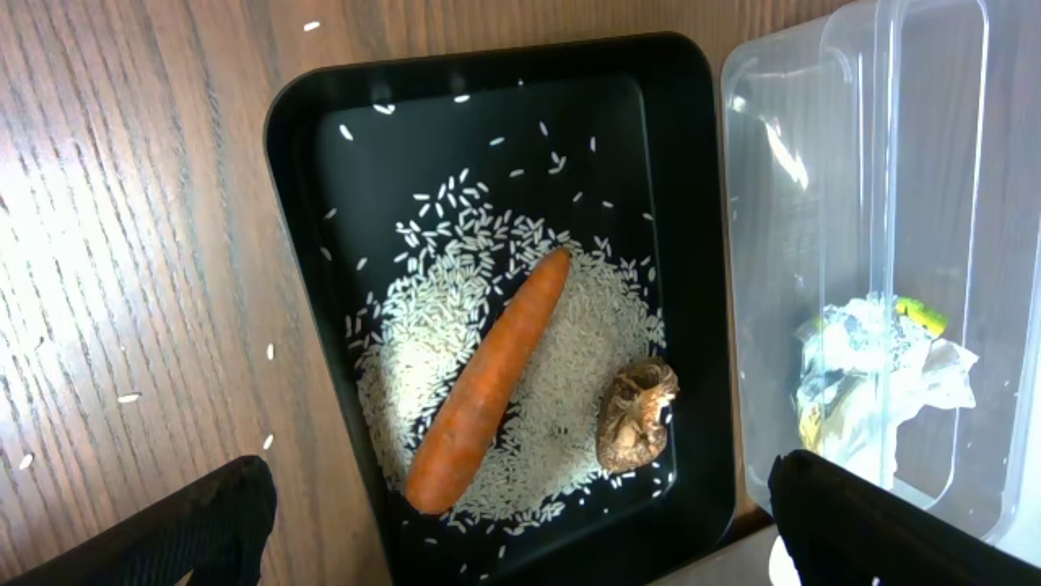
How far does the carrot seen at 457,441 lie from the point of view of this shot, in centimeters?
approximately 23.4 cm
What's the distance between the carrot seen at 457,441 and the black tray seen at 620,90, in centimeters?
approximately 18.3 cm
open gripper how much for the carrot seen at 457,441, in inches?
approximately 0.9 in
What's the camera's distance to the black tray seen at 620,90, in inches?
approximately 10.1 in
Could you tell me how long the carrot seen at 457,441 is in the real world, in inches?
approximately 5.2 in
